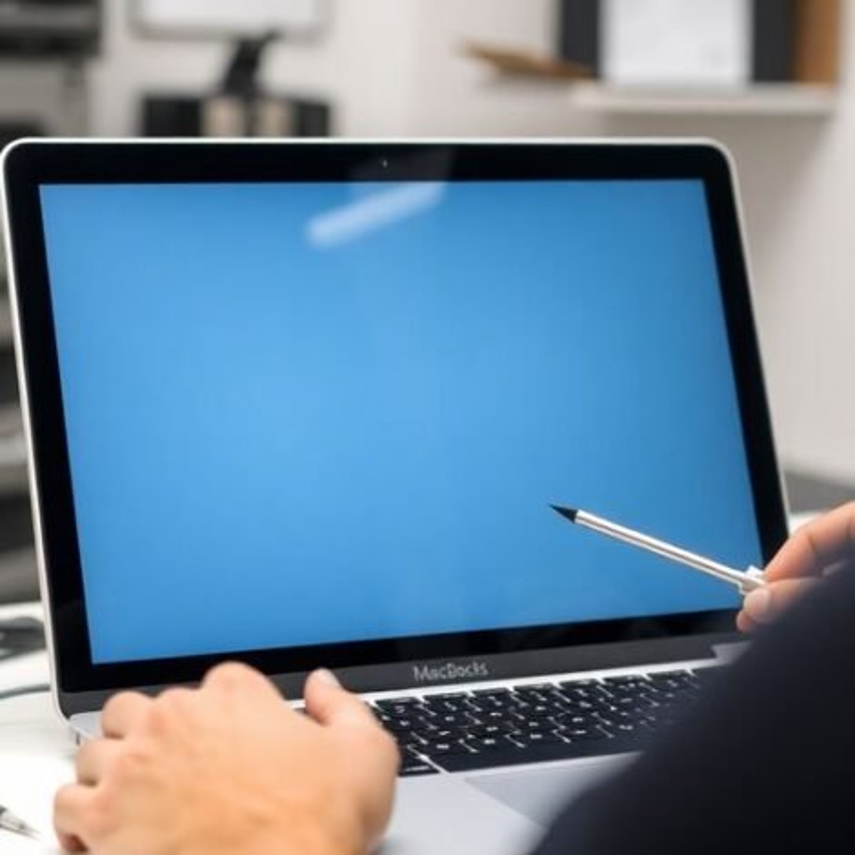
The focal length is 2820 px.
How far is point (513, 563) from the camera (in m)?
1.232
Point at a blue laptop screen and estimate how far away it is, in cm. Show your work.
Position in the image: (390, 404)
Opposite edges: (68, 410), (734, 404)
Size in pixels = sqrt((734 - 68)^2 + (410 - 404)^2) = 666 px
Actual size: about 28.8 cm
Depth = focal length * actual size / size in pixels = 2820 * 28.8 / 666 = 121.9 cm
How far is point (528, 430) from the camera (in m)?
1.246
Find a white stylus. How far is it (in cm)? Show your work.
Position in the image: (666, 550)
Opposite edges: (552, 506), (763, 586)
Size in pixels = sqrt((763 - 552)^2 + (586 - 506)^2) = 226 px
Actual size: about 9.3 cm
Depth = focal length * actual size / size in pixels = 2820 * 9.3 / 226 = 116.0 cm
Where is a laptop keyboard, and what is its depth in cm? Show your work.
Position in the image: (535, 721)
Opposite edges: (393, 735), (714, 677)
Size in pixels = sqrt((714 - 393)^2 + (735 - 677)^2) = 326 px
Actual size: about 13.4 cm
Depth = focal length * actual size / size in pixels = 2820 * 13.4 / 326 = 115.9 cm
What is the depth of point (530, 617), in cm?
123.0
